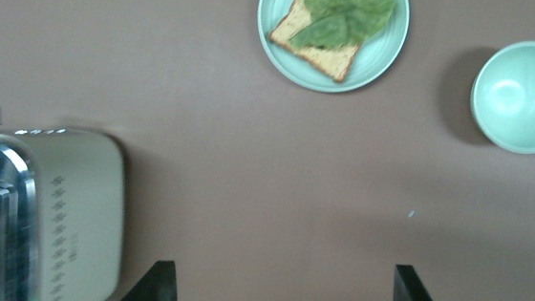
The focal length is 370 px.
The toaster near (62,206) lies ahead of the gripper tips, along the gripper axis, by 23 centimeters.
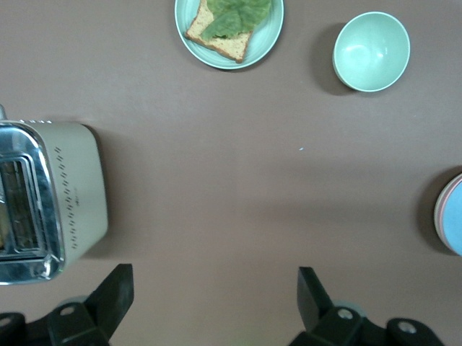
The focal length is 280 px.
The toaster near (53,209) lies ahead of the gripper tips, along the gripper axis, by 25 centimeters.
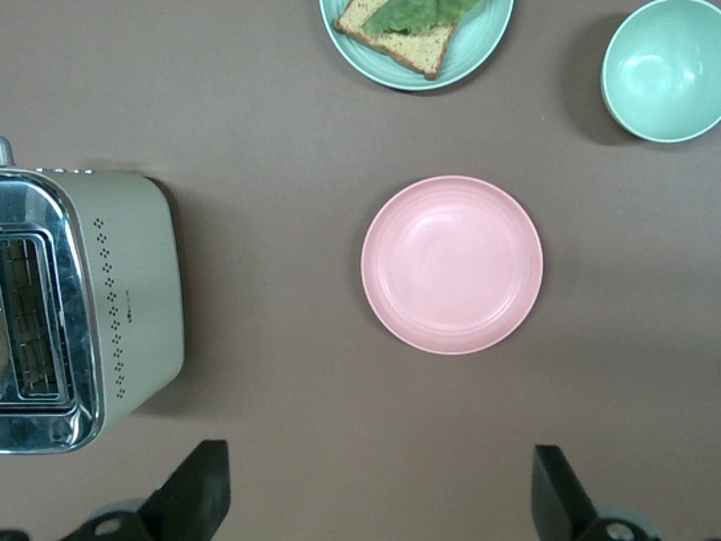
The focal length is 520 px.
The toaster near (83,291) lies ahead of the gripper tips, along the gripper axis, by 27 centimeters.
